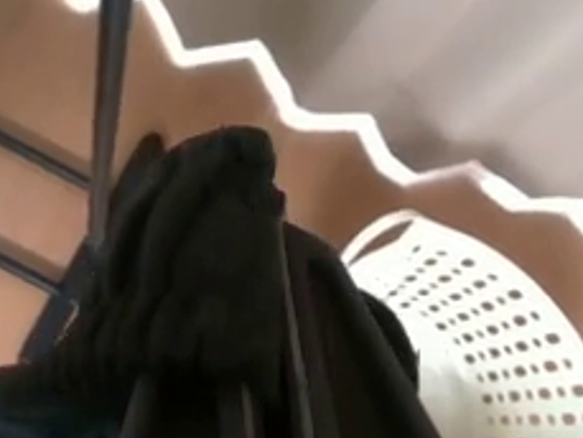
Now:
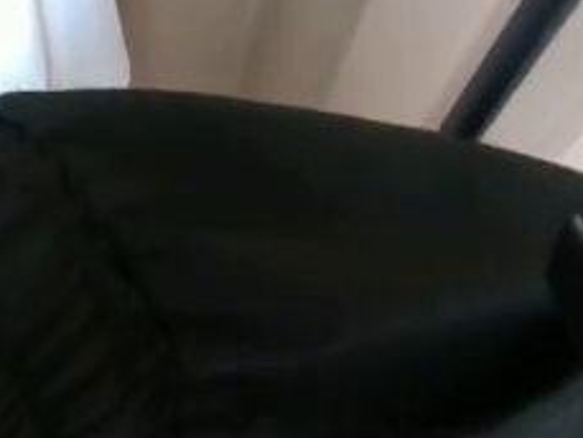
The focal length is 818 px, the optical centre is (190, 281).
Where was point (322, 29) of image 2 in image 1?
out of view
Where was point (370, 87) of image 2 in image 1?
out of view
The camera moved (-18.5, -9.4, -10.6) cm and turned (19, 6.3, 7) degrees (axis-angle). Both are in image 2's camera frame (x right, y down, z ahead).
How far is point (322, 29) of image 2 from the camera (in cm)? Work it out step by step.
In image 1: out of view, so can't triangulate
Estimated depth ≈ 82.2 cm
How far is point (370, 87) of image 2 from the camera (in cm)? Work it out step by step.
In image 1: out of view, so can't triangulate
Estimated depth ≈ 85.5 cm
